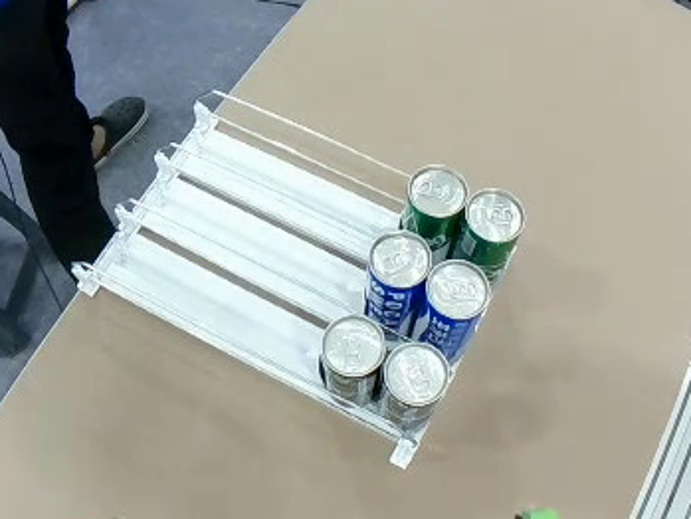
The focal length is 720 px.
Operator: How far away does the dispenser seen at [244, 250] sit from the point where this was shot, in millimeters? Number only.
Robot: 726
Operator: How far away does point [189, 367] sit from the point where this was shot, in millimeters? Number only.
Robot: 678
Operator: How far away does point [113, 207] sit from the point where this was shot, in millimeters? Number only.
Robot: 1797
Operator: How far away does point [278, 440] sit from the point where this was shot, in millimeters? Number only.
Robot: 650
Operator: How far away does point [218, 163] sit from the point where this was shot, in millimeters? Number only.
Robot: 769
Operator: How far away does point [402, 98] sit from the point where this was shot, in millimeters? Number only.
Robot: 816
